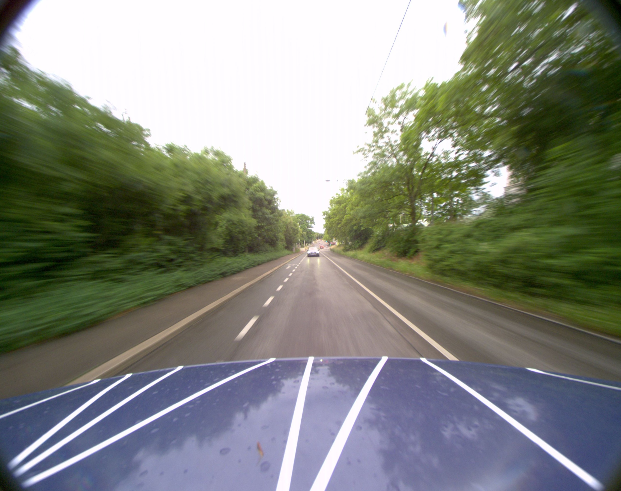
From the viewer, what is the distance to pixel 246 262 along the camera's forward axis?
12767 mm

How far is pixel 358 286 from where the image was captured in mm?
8668

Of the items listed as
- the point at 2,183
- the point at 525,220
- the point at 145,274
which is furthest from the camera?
the point at 525,220

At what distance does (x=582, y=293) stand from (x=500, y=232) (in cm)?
440

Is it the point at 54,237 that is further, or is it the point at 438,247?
the point at 438,247

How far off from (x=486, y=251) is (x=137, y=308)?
32.2 feet

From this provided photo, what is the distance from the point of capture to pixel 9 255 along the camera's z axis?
138 inches

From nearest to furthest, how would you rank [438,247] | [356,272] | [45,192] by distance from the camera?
1. [45,192]
2. [438,247]
3. [356,272]

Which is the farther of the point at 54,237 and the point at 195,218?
the point at 195,218

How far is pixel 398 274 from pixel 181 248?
11352mm

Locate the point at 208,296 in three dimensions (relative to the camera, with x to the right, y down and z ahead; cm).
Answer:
(-330, 154, 694)

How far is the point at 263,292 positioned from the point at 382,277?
657cm

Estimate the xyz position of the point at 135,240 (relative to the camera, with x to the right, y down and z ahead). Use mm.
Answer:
(-4950, -216, 6125)

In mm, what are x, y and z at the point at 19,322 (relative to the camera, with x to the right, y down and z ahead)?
(-4522, 1155, 3372)

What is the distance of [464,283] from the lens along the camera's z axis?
26.4 feet

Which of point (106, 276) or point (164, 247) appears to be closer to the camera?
point (106, 276)

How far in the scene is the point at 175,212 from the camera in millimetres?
6878

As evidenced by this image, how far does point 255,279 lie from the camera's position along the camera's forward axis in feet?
34.5

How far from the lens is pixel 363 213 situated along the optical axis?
59.8ft

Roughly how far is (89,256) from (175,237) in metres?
3.06

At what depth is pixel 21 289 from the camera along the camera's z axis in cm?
389

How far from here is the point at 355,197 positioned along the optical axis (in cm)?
3103

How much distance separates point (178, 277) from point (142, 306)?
206 centimetres
